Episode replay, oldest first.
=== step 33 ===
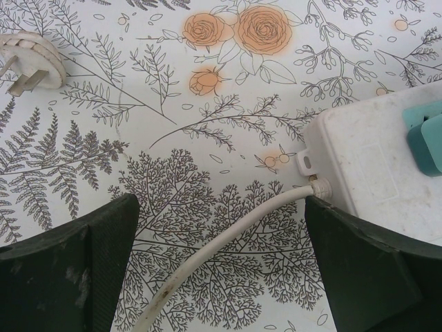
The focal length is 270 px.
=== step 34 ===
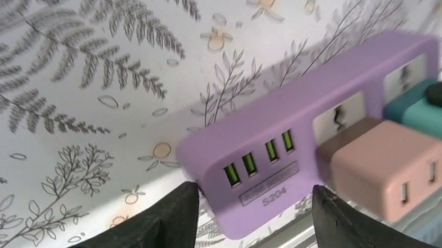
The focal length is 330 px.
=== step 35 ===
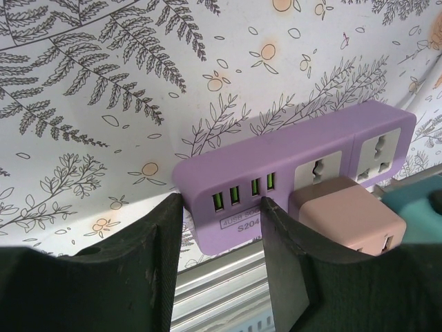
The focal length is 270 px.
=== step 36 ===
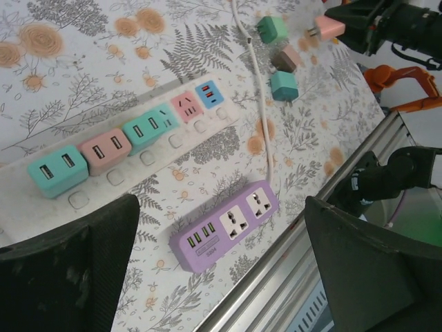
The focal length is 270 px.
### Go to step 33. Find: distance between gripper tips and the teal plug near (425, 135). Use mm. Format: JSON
{"estimate_mm": 106}

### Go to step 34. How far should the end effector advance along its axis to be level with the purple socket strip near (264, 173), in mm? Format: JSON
{"estimate_mm": 8}

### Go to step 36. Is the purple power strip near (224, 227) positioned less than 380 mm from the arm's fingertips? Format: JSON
{"estimate": true}

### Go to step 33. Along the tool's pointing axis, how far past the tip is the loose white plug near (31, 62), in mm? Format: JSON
{"estimate_mm": 69}

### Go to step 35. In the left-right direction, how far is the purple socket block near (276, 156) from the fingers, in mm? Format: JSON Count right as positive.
{"right_mm": 30}

